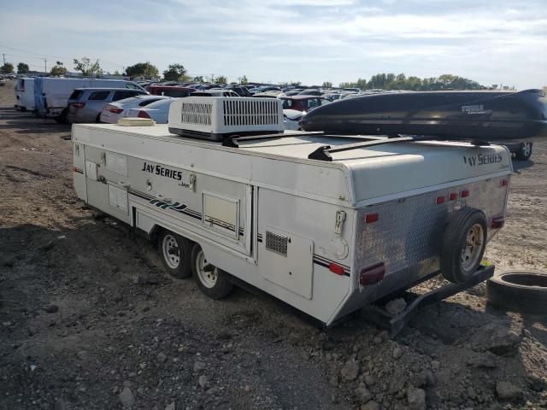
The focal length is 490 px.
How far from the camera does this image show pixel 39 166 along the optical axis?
458 inches

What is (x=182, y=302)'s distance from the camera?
4922mm

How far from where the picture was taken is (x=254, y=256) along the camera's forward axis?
4102 mm

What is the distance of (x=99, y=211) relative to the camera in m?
6.92

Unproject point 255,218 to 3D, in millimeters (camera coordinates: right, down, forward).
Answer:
(-145, 110, 4027)

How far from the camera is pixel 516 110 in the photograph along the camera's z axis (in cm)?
451

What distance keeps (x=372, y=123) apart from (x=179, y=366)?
314 centimetres

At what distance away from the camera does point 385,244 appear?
11.8 feet

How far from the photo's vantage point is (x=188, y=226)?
4.92 metres

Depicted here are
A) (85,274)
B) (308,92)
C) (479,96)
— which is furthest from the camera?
(308,92)

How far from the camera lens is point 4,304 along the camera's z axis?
464 cm

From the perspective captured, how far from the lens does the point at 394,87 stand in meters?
67.0

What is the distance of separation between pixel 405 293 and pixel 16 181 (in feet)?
28.2

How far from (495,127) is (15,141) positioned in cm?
1539

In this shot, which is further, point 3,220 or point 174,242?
point 3,220

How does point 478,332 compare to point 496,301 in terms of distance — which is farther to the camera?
point 496,301

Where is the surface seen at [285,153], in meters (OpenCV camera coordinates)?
(0.09, -0.43, 3.99)

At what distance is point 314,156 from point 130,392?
216 cm

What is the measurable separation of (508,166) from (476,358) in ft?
6.75

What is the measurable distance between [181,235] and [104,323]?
113cm

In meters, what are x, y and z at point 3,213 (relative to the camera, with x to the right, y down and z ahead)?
(-4.18, 0.13, 7.53)

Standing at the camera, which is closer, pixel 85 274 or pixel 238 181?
pixel 238 181

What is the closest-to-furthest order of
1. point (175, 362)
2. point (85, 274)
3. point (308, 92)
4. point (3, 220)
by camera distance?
point (175, 362) < point (85, 274) < point (3, 220) < point (308, 92)
